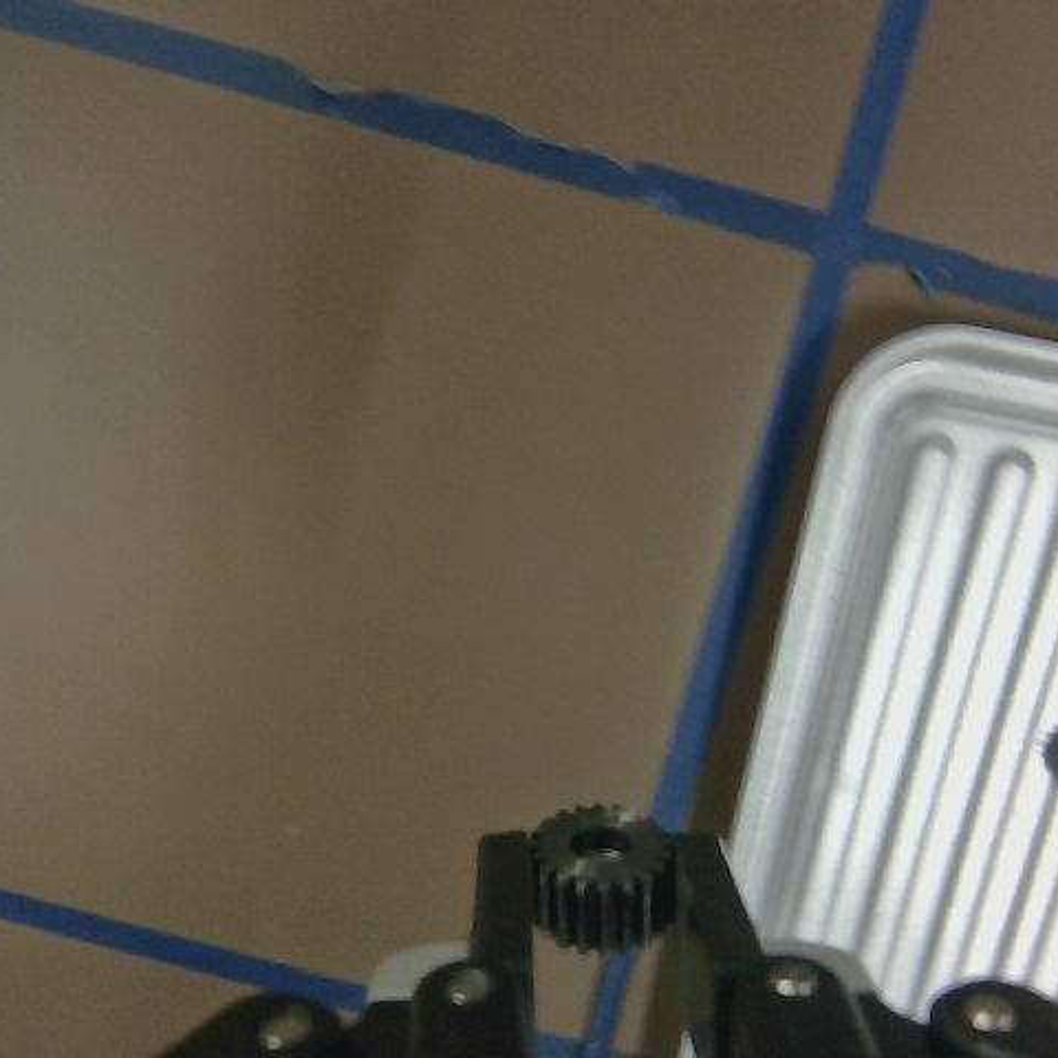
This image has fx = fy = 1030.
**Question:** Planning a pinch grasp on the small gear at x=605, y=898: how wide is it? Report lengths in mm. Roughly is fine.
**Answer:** 18 mm.

